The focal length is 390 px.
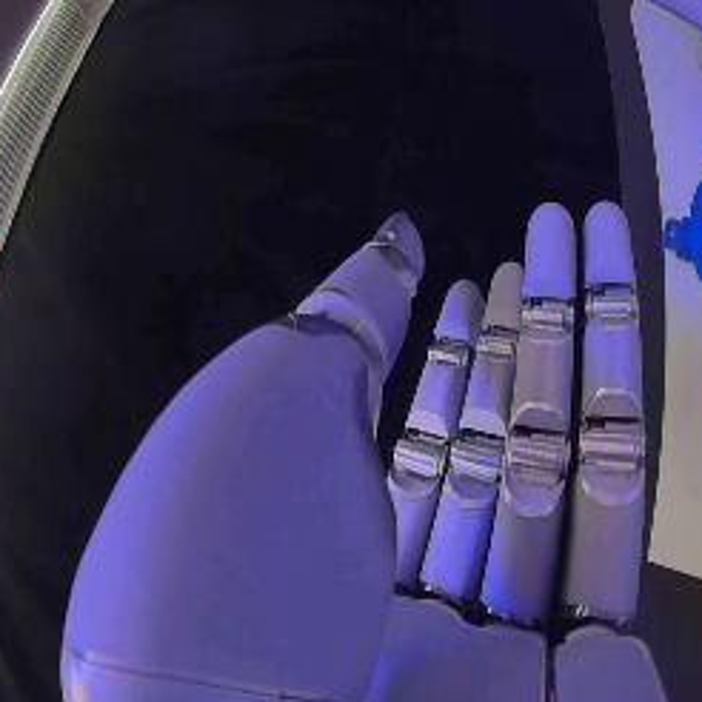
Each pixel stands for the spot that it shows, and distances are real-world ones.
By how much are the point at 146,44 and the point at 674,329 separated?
121.3cm

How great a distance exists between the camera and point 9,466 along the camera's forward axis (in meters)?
0.706

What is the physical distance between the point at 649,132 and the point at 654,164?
28mm

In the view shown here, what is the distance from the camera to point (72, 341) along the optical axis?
72.5cm

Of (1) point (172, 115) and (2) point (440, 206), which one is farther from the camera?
(1) point (172, 115)

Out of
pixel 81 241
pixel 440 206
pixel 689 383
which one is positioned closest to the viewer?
pixel 689 383

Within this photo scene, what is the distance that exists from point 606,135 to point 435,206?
0.342 meters

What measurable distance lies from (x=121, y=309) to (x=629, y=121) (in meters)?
0.844

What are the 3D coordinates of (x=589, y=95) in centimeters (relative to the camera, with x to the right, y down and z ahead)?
(43.4, -37.5, 57.6)

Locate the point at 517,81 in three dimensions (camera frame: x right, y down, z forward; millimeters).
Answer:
(306, -397, 612)

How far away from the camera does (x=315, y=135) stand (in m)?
0.683

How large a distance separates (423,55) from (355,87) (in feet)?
0.468

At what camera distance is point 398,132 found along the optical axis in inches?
25.49

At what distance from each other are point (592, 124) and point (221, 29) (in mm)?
832

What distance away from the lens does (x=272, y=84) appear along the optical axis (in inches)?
28.69

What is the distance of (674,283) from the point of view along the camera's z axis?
0.209m

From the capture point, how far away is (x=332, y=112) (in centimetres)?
68.4

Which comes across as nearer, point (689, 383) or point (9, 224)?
point (689, 383)

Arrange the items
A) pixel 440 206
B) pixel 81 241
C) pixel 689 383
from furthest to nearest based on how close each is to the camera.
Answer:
pixel 81 241, pixel 440 206, pixel 689 383

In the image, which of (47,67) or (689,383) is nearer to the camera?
(689,383)

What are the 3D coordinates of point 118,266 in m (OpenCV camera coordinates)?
(-0.493, -0.147, 0.731)

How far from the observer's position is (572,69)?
0.591 metres

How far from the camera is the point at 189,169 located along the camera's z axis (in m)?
0.734
